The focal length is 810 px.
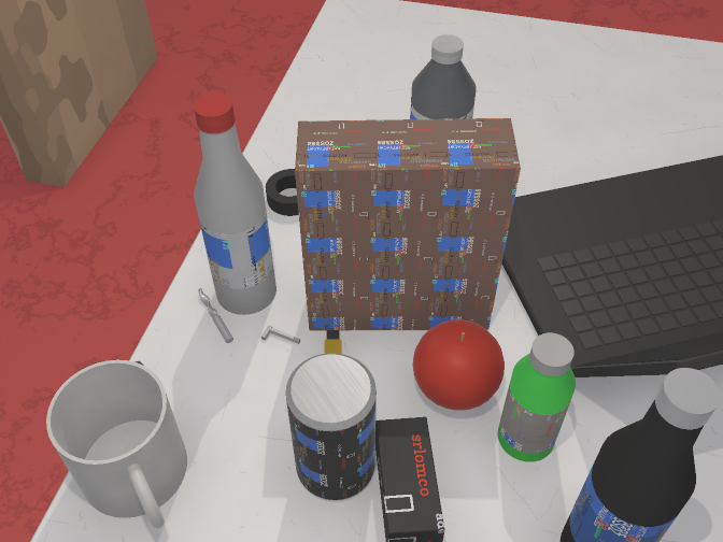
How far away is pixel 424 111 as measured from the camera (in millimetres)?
811

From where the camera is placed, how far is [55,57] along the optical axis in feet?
6.022

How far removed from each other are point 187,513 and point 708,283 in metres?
0.525

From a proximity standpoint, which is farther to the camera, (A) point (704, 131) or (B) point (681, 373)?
(A) point (704, 131)

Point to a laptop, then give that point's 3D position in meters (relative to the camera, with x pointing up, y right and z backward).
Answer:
[665, 267], at (0.004, 0.296, -0.801)

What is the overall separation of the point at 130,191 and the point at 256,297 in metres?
1.314

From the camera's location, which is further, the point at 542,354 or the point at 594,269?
the point at 594,269

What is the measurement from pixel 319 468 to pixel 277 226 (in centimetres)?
31.8

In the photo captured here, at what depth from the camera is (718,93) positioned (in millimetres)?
996

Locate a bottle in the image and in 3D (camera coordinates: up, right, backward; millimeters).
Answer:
(231, 212), at (49, -109, -675)

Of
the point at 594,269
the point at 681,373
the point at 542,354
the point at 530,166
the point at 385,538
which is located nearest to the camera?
the point at 681,373

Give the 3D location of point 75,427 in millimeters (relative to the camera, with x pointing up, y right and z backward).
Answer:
(-128, -233, -651)

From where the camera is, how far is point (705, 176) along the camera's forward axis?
2.901 ft

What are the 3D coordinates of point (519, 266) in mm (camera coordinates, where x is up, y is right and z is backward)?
(5, 155, -804)

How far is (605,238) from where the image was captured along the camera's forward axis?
0.828m

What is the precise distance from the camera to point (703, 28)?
2.397 metres

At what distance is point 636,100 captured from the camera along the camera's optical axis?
38.90 inches

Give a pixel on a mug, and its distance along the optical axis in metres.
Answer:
(112,428), 0.696 metres

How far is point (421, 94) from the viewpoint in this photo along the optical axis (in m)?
0.805

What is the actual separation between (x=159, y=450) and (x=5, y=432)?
1.093 meters
